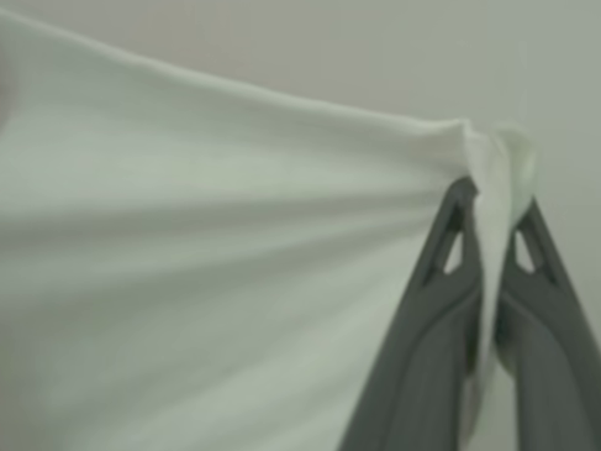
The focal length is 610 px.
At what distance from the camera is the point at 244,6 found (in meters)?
0.268

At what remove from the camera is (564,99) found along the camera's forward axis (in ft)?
0.806

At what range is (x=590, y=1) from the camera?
0.230m

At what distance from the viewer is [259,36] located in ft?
0.889

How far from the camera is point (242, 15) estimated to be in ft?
0.885

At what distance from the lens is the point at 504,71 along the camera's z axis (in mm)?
249

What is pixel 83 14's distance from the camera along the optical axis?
0.940 feet
